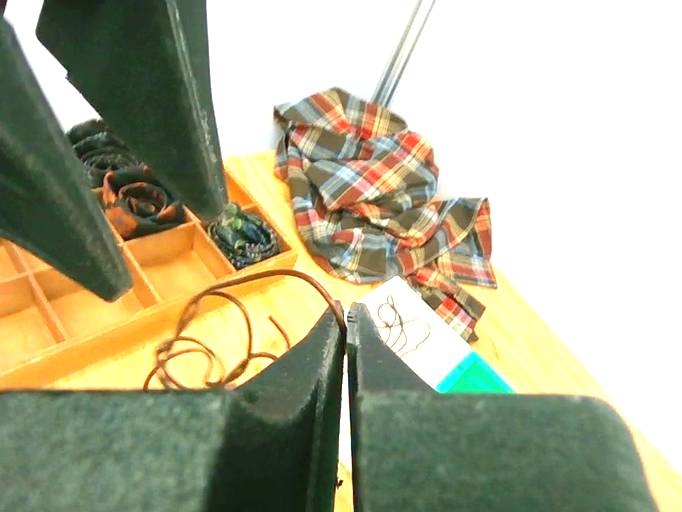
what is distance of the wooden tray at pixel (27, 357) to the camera 387 mm
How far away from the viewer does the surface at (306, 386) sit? 80 mm
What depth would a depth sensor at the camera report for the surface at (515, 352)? 638 mm
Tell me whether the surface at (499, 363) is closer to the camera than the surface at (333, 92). yes
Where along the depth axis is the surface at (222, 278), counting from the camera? 503 mm
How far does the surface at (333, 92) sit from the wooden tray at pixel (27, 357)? 585 mm
